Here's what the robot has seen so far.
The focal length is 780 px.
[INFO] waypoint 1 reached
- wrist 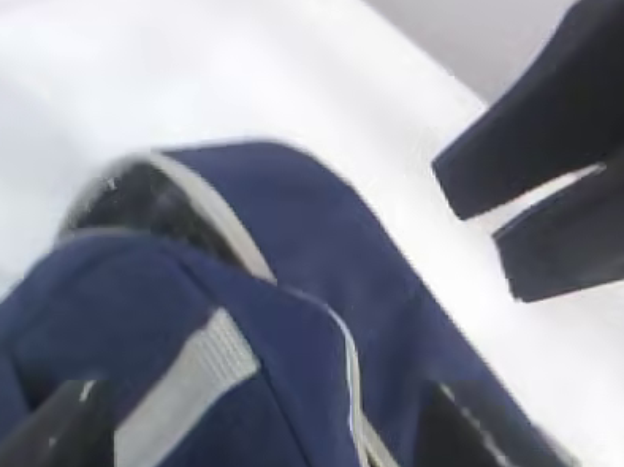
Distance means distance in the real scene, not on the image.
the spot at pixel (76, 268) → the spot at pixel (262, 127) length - 44.7 centimetres
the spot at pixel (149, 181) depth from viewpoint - 25.8 centimetres
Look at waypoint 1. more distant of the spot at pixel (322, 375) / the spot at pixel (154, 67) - the spot at pixel (154, 67)
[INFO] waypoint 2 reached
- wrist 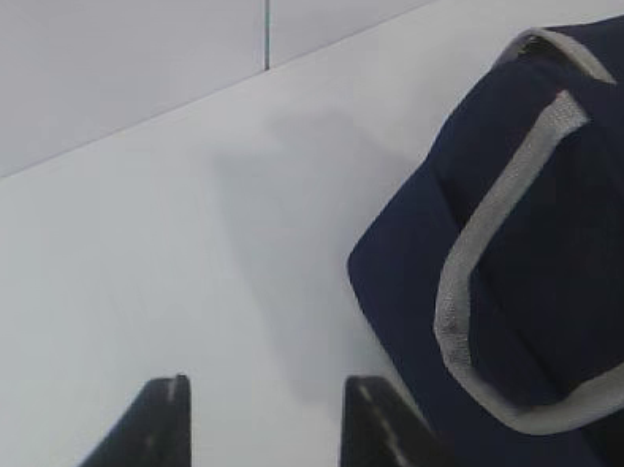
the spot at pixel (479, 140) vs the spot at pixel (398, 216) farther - the spot at pixel (398, 216)
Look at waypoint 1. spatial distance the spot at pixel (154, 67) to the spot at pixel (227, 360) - 48.6 centimetres
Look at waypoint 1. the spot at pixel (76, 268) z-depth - 23.3 centimetres
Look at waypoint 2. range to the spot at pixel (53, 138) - 58.2 centimetres
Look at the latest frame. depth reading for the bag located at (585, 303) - 33.1 centimetres
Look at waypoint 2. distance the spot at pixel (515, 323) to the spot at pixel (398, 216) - 10.2 centimetres
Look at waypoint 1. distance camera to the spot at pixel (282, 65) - 73.9 centimetres
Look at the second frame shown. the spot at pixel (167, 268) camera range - 54.3 centimetres
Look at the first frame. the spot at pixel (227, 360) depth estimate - 20.3 centimetres
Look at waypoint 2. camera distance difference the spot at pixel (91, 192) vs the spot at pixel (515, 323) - 21.3 centimetres
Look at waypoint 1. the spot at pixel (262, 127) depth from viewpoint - 66.7 centimetres
